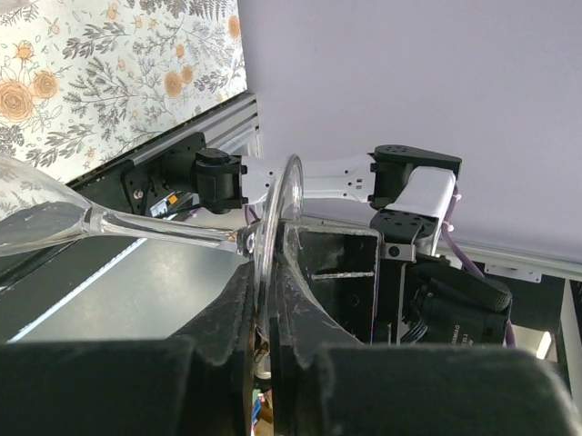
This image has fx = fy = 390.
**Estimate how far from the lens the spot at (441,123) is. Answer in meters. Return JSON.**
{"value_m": 0.742}

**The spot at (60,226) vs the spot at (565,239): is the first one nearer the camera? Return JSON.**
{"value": true}

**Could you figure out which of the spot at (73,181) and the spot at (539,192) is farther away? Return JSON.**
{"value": "spot at (539,192)"}

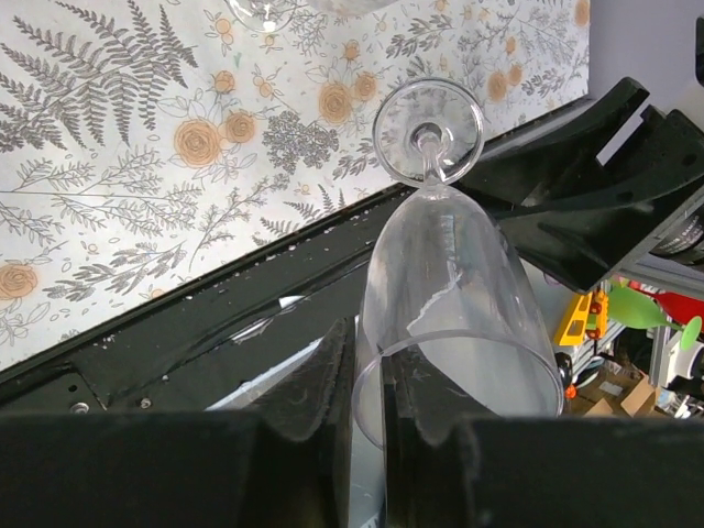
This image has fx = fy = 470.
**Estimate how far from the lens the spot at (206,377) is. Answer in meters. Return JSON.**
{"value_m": 0.477}

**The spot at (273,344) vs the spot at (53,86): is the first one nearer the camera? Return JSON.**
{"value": false}

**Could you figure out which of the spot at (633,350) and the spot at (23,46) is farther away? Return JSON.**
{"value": "spot at (633,350)"}

